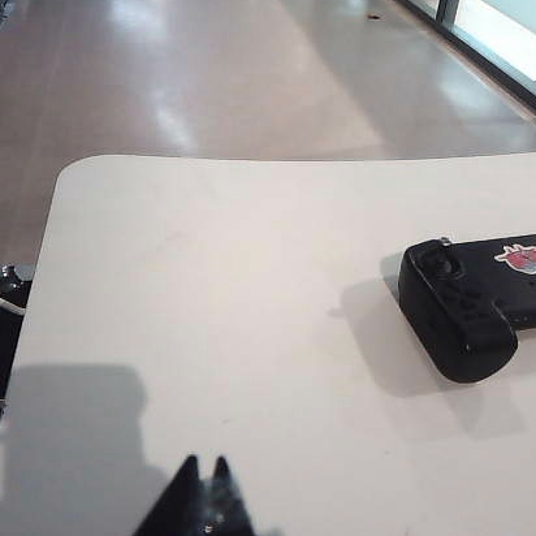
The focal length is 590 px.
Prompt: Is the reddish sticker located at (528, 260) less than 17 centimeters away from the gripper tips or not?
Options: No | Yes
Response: No

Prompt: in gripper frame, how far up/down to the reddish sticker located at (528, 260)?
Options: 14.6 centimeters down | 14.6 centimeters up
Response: 14.6 centimeters down

